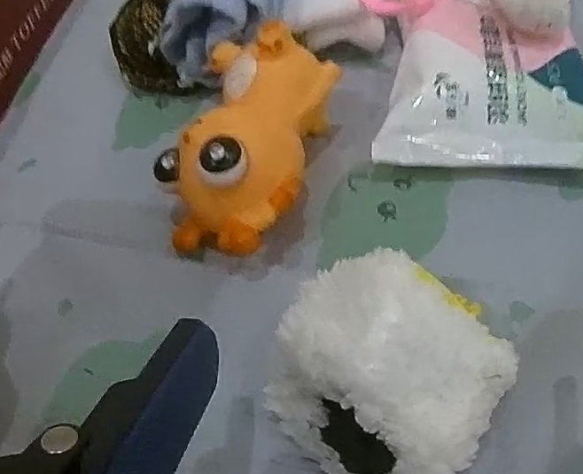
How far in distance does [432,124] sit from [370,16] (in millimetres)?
69

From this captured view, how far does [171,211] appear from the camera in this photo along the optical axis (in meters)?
0.221

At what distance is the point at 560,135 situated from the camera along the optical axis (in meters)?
0.182

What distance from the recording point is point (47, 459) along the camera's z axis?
0.247 ft

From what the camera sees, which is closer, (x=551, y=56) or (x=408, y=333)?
(x=408, y=333)

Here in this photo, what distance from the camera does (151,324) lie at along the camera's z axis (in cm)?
19.4

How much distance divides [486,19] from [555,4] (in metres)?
0.035

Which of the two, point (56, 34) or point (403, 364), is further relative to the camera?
point (56, 34)

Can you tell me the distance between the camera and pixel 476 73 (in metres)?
0.193

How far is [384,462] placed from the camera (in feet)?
0.456

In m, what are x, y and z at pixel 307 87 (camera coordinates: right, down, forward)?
(0.005, -0.054, 0.195)

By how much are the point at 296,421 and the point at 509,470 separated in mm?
64

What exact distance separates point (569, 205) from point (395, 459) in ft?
0.378

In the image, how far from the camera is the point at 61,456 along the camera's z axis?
0.076 meters

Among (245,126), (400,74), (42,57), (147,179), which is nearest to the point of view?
(245,126)

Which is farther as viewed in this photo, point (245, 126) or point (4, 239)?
point (4, 239)

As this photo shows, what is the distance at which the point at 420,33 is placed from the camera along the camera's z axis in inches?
8.25

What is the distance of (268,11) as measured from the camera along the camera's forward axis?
0.216 metres

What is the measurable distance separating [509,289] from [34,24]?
316 mm

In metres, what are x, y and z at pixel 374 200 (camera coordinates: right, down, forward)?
(0.031, -0.013, 0.202)

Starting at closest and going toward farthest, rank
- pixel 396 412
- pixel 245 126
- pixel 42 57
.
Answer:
pixel 396 412 → pixel 245 126 → pixel 42 57

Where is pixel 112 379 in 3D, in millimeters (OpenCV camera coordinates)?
(-65, 51, 184)

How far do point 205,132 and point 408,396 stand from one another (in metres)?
0.107
